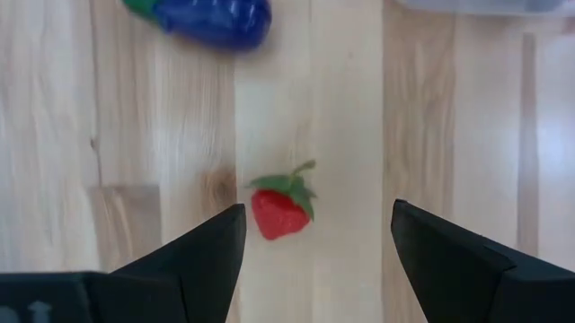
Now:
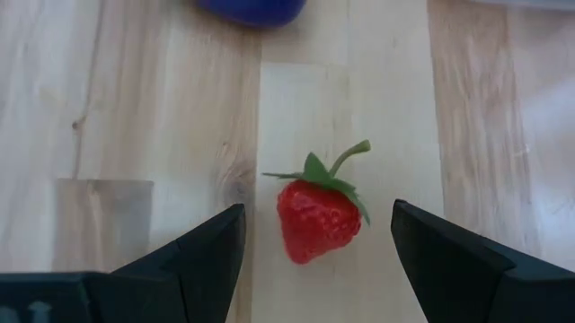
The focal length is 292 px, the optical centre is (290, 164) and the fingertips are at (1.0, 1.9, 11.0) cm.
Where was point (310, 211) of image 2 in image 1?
[273, 211]
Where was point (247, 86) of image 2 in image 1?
[224, 102]
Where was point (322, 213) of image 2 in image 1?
[281, 213]
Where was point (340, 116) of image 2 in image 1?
[303, 122]
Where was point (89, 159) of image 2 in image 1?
[107, 169]
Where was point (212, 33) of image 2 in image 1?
[192, 57]
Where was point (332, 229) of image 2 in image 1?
[288, 223]
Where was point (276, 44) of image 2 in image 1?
[247, 62]
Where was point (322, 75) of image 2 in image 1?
[288, 87]
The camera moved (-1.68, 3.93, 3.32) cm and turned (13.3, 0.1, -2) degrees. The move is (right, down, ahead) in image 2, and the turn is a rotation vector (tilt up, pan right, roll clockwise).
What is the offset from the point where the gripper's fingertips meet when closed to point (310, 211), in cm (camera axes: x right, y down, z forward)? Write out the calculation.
In image 1: (273, 211)
Lens distortion: small
Without the rotation = (273, 211) rotated by (-13.3, -0.1, 2) degrees = (268, 284)
Parallax in y = 284 − 211 = 73 px
Pixels from centre = 284 − 164 = 120 px
Depth = (focal length × move down − pixels from centre × move ahead) ÷ parallax = (292 × 3.93 − 120 × 3.32) ÷ 73 = (1147.56 − 398.4) ÷ 73 = 749.16 ÷ 73 = 10.3 cm
Right of the camera = (x − centre x) × depth ÷ focal length = (310 − 290) × 10.3 ÷ 292 = 0.7 cm
Down from the camera = (y − centre y) × depth ÷ focal length = (211 − 164) × 10.3 ÷ 292 = 1.7 cm
From the fingertips = (right, down, depth) − fingertips = (0.7, 1.7, 10.3) − (1.0, 1.9, 11.0) = (-0.3, -0.2, -0.7) cm
Between the fingers? yes
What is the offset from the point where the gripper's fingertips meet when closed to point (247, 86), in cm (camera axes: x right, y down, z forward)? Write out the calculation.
In image 1: (224, 102)
Lens distortion: small
Without the rotation = (224, 102) rotated by (-13.3, -0.1, 2) degrees = (226, 168)
Parallax in y = 168 − 86 = 82 px
Pixels from centre = 168 − 164 = 4 px
Depth = (focal length × move down − pixels from centre × move ahead) ÷ parallax = (292 × 3.93 − 4 × 3.32) ÷ 82 = (1147.56 − 13.28) ÷ 82 = 1134.28 ÷ 82 = 13.8 cm
Right of the camera = (x − centre x) × depth ÷ focal length = (247 − 290) × 13.8 ÷ 292 = -2.0 cm
Down from the camera = (y − centre y) × depth ÷ focal length = (86 − 164) × 13.8 ÷ 292 = -3.7 cm
From the fingertips = (right, down, depth) − fingertips = (-2.0, -3.7, 13.8) − (1.0, 1.9, 11.0) = (-3.0, -5.6, 2.8) cm
Between the fingers? no
